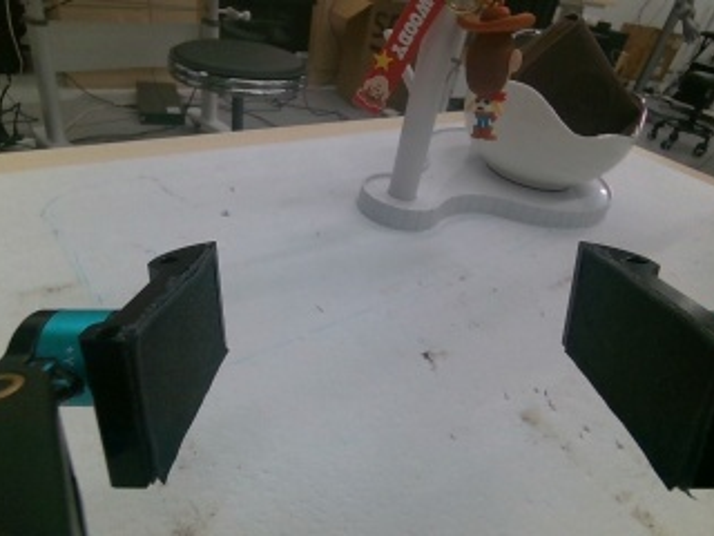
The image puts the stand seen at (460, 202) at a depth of three hundred fifty-eight millimetres.
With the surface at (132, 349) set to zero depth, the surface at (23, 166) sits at two hundred forty-four millimetres.
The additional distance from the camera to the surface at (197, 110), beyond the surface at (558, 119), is one thousand seven hundred fifteen millimetres.
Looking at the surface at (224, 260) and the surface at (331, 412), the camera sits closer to the surface at (331, 412).
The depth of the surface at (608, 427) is two hundred thirteen millimetres.
